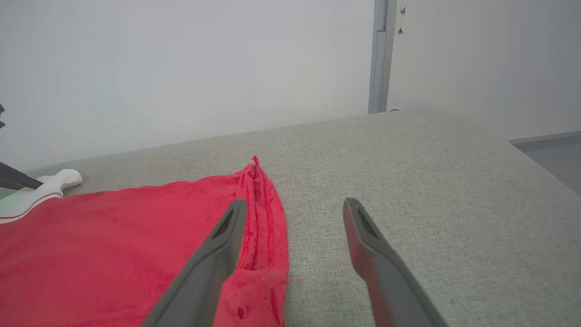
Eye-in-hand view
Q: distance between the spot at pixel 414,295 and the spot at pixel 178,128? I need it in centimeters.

59.7 cm

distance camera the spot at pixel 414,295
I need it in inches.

2.4 in

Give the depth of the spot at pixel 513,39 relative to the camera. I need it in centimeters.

52.4 cm

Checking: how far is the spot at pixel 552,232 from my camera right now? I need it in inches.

7.5 in

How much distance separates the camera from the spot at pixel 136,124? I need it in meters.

0.547 m

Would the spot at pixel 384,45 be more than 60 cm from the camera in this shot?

Nope

